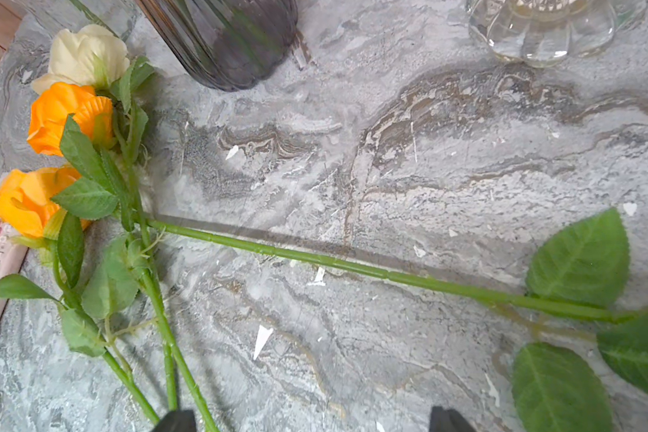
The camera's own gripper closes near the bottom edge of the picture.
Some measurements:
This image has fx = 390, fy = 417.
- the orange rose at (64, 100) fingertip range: 32.6 centimetres
